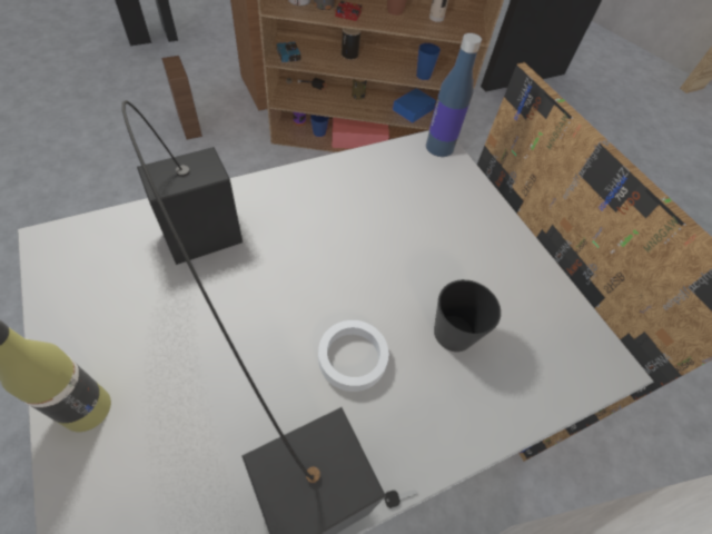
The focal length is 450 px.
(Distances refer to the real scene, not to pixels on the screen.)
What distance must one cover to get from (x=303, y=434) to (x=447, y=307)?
1.079 ft

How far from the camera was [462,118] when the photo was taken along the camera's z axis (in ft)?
2.794

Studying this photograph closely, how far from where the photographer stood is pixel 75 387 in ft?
1.654

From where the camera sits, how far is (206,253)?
2.404ft

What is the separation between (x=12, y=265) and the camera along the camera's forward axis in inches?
64.28

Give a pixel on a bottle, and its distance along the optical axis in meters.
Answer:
(453, 100), 0.814 meters

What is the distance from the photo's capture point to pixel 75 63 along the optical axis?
2326 millimetres

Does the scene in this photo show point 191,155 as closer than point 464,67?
Yes

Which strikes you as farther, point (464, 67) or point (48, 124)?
point (48, 124)

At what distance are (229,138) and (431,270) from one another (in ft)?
5.382

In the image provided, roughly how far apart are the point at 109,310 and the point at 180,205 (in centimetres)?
19.7

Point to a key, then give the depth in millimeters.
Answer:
(396,497), 556 millimeters

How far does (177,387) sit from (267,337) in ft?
0.451

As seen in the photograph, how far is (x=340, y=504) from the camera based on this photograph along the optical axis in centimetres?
41.0

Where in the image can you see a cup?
(465, 314)

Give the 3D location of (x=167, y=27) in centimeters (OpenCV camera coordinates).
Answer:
(-101.7, -129.3, 243.8)

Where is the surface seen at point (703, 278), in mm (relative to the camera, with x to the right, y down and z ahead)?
(548, 18, 713)

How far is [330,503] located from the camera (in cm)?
41.0

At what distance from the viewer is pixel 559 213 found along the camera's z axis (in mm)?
952

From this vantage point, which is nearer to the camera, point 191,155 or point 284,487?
point 284,487
